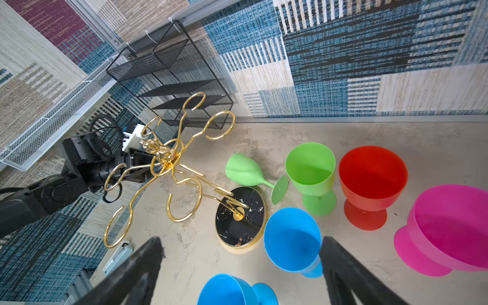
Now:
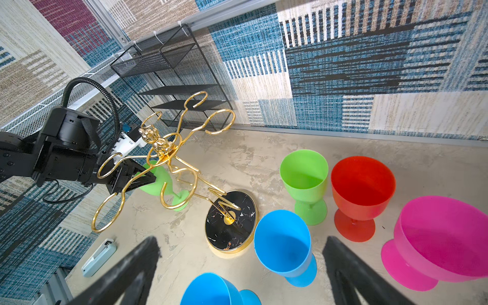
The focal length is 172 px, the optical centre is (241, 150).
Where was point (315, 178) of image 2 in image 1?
[323, 170]
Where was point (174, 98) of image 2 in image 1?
[173, 97]
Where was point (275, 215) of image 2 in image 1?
[283, 213]
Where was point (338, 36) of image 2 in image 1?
[340, 16]
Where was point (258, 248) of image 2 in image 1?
[267, 247]
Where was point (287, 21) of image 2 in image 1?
[283, 5]
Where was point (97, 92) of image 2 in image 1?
[96, 99]
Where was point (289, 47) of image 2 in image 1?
[287, 33]
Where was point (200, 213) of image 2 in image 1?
[209, 211]
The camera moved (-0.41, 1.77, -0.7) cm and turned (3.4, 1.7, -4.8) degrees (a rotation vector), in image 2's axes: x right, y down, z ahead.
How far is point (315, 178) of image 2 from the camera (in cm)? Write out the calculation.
Same point in image 1: (323, 170)
Lens distortion: small
With the camera's turn undone = (323, 170) rotated by (-3.4, -1.7, 4.8) degrees = (315, 187)
Disparity in y = 187 - 178 = 9 px, too small to triangulate
Estimated depth ~ 35.9 cm
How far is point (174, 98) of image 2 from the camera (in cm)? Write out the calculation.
Same point in image 1: (173, 97)
Lens distortion: small
With the camera's turn undone = (173, 97) rotated by (-3.4, -1.7, 4.8) degrees = (173, 102)
Disparity in y = 102 - 98 = 4 px, too small to triangulate
Estimated depth ~ 85.6 cm
